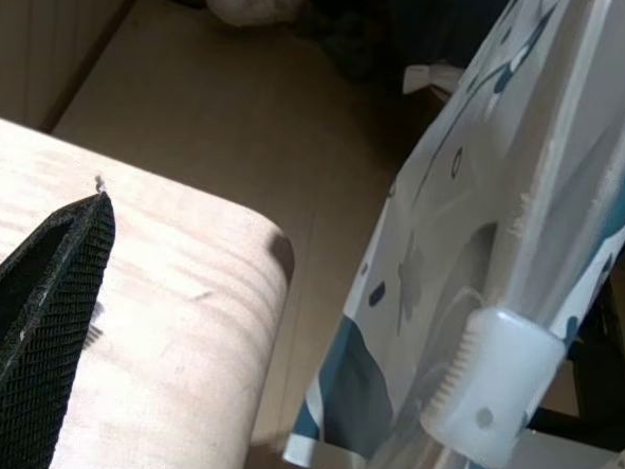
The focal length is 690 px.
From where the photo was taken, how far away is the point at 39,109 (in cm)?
128.6

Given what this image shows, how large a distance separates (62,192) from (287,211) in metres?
1.106

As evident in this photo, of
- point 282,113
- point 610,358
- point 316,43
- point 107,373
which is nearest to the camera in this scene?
point 107,373

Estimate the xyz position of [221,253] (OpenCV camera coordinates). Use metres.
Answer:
(-0.046, 0.010, 0.353)

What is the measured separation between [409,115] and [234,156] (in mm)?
544

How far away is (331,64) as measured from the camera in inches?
74.26

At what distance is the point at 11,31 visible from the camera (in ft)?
3.319

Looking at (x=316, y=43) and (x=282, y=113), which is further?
(x=316, y=43)

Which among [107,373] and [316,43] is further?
[316,43]

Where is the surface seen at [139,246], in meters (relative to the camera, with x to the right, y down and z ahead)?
(-0.084, 0.006, 0.340)

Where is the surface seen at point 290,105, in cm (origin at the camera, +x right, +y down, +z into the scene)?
(-5.1, -31.5, 169.9)

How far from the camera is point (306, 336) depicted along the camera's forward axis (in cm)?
124.6

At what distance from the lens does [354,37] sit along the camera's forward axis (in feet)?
5.958

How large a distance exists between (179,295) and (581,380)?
1.065ft

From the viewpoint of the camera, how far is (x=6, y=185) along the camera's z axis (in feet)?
1.110

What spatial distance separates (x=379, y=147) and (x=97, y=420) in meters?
1.486

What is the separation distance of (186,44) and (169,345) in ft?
5.020

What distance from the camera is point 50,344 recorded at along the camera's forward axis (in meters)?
0.097

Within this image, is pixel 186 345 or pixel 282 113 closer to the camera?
pixel 186 345

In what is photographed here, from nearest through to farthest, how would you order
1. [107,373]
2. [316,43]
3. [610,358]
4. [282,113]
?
[107,373], [610,358], [282,113], [316,43]

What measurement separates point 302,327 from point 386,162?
57.6 cm

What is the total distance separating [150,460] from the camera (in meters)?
0.271

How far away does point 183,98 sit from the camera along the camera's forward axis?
1588mm
